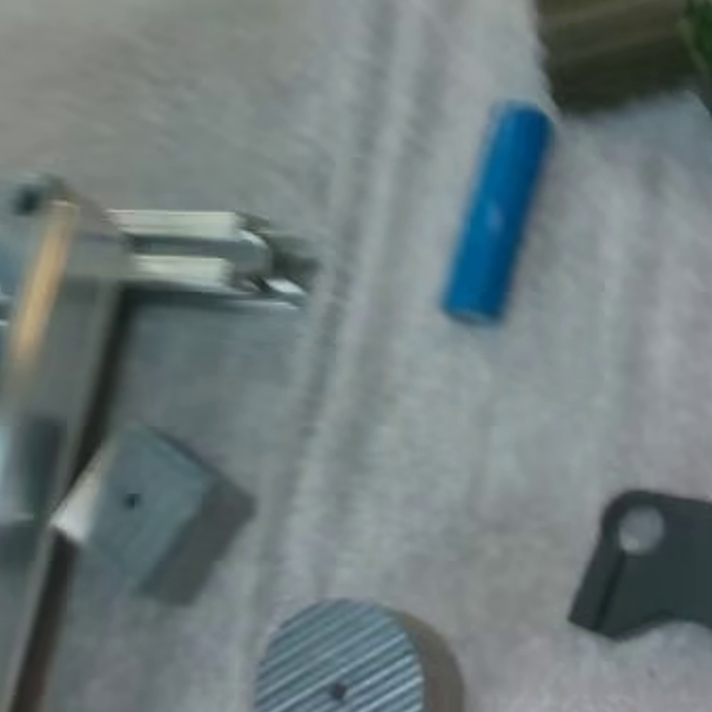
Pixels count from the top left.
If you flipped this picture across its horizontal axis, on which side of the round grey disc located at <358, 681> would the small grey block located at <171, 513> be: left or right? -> left
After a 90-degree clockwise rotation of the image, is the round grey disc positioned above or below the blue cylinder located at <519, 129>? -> above
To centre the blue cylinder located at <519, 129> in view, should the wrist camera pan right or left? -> right
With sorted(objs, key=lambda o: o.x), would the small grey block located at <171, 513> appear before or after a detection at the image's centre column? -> before
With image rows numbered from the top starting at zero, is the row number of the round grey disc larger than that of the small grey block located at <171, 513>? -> yes
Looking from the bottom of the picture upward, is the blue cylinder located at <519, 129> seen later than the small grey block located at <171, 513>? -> yes
